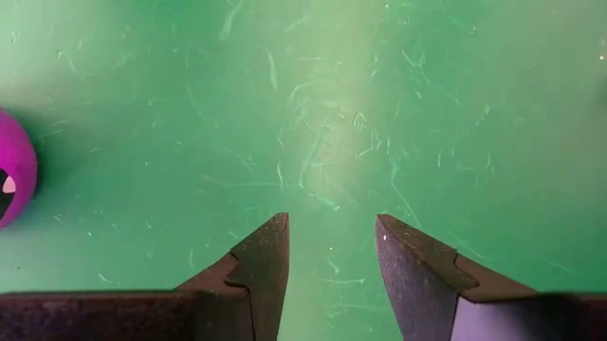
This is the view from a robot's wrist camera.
- the purple cup at (x=17, y=154) lateral offset from jaws: Left by 22 centimeters.
- the purple cup at (x=17, y=154) forward separation from the fingertips along the approach axis: 11 centimeters.
